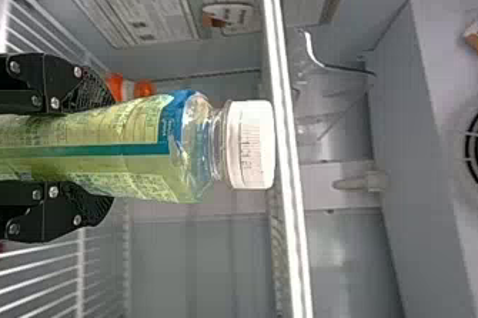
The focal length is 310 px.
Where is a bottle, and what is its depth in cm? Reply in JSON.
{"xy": [150, 147], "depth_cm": 12.7}
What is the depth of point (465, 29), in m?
0.38
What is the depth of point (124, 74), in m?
0.60
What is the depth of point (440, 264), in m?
0.39
